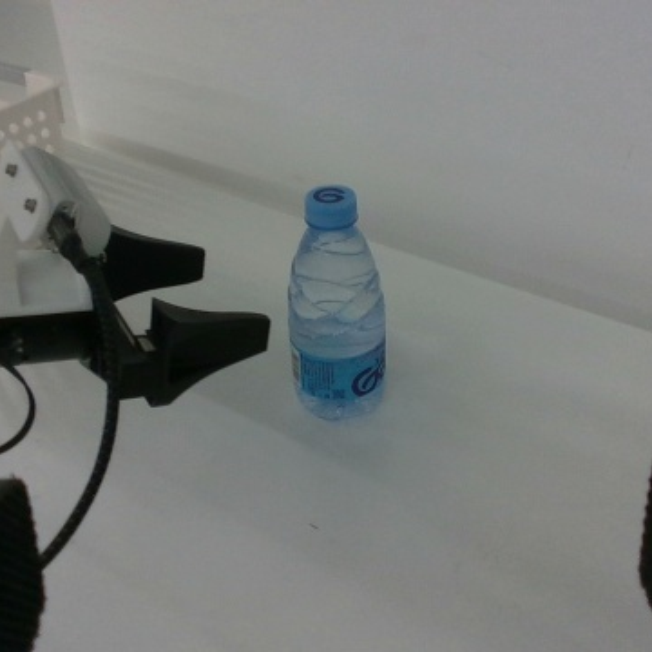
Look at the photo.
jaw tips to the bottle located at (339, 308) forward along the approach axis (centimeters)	39.8
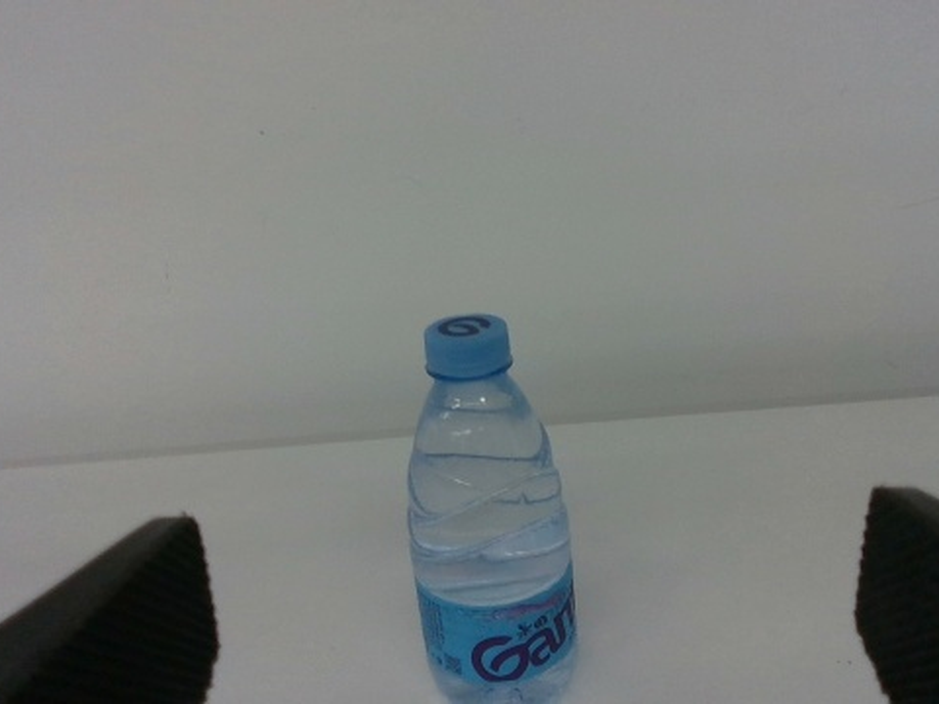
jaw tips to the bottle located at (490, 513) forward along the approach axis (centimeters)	18.0
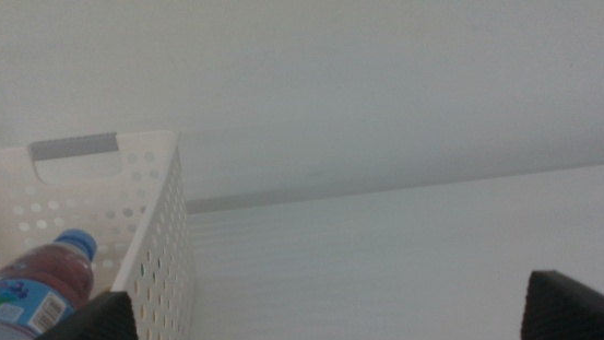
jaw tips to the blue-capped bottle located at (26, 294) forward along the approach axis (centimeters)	15.3
